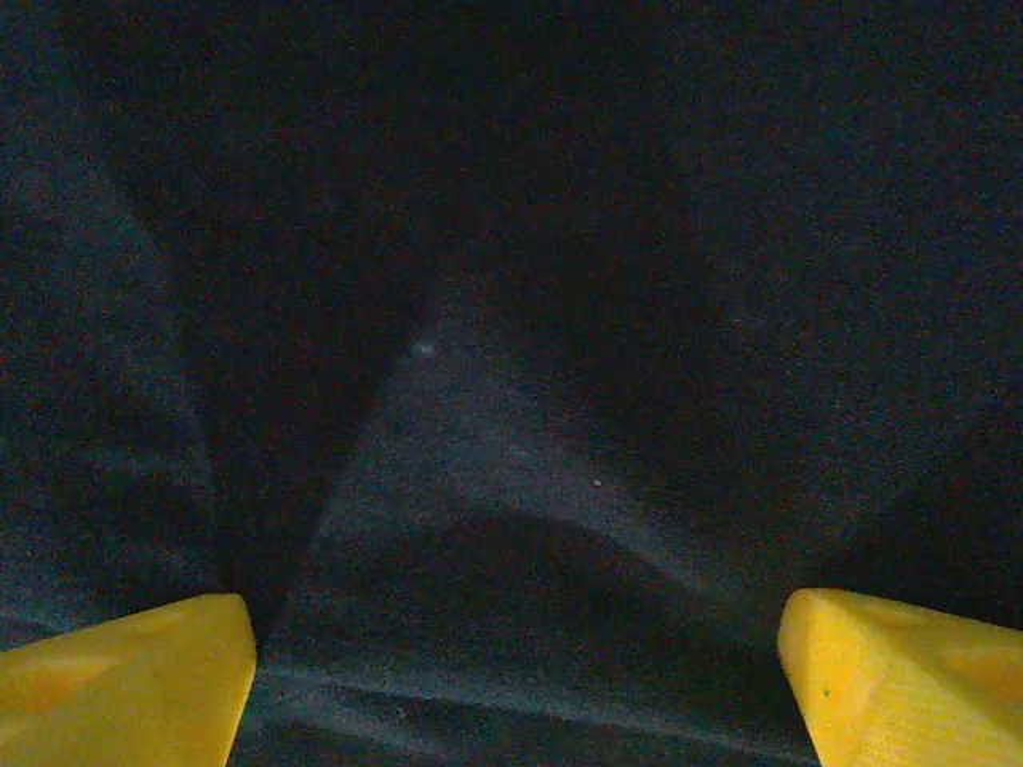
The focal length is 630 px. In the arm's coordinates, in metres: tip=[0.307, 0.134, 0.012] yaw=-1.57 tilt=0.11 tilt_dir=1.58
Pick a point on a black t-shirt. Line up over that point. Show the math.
Black t-shirt: pixel (528, 401)
Where the gripper would land: (520, 618)
Gap right in the image ~ 0.001 m
Gap up in the image ~ 0.037 m
Image right, in the arm's axes = (cos(yaw), sin(yaw)) = (cos(-1.57), sin(-1.57)) = (0.001, -1.000)
Image up, in the arm's axes = (-sin(yaw), cos(yaw)) = (1.000, 0.001)
Move = gap right * image right + gap up * image up = 0.001 * (0.001, -1.000) + 0.037 * (1.000, 0.001) = (0.037, -0.001) m
Target = tip + move = (0.307, 0.134) + (0.037, -0.001) = (0.344, 0.133) m
Distance to move = sqrt(0.037**2 + (-0.001)**2) = 0.037 m
Lined up before moving (within 0.02 m)? 0.037 >= 0.02, so no
